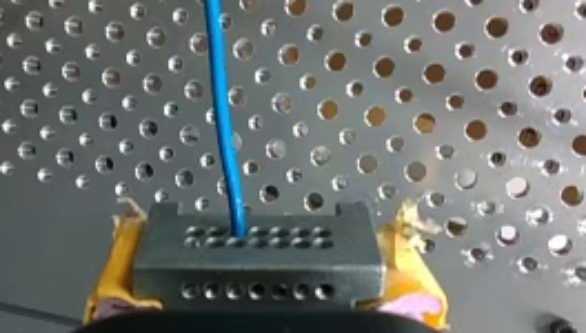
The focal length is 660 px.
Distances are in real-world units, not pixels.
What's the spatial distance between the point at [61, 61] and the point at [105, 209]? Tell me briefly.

It's about 7.1 cm.

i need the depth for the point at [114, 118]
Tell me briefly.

The depth is 30.5 cm.

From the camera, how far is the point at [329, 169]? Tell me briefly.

Close to 28.4 cm.

